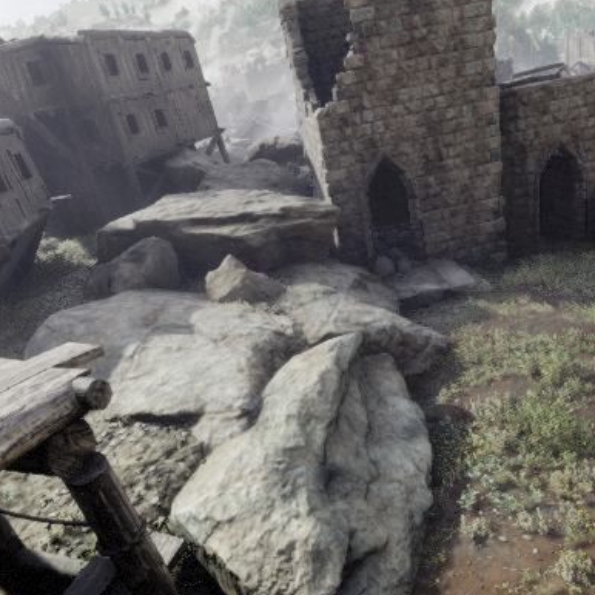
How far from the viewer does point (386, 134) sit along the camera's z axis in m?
15.6

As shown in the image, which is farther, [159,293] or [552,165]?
[552,165]

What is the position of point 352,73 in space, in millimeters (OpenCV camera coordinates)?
(1717, -6983, 14728)

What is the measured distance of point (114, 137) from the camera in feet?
74.2

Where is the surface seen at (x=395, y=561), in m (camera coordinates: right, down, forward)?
(1.37, 3.61, 7.04)

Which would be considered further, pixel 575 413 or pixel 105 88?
pixel 105 88

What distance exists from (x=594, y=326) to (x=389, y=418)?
668 centimetres

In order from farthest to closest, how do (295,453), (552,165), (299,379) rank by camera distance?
(552,165) > (299,379) > (295,453)

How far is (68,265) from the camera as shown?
1925cm

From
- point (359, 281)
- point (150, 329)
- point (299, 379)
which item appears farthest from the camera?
point (359, 281)

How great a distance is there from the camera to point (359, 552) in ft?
22.6

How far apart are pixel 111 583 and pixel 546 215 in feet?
71.5

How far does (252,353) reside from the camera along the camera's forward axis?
32.8 feet

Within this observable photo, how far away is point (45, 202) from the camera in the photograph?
18.1 meters

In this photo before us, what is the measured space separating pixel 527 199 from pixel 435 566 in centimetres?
1498

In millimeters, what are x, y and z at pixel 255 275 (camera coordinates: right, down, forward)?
(-1124, -657, 13480)

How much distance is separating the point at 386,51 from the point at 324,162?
12.7 ft

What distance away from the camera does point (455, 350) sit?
12.4m

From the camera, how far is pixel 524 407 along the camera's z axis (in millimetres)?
9177

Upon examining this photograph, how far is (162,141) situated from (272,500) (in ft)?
74.6

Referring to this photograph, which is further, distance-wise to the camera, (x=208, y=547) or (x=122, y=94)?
(x=122, y=94)

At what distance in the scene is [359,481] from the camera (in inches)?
312

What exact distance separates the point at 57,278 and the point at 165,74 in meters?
13.5
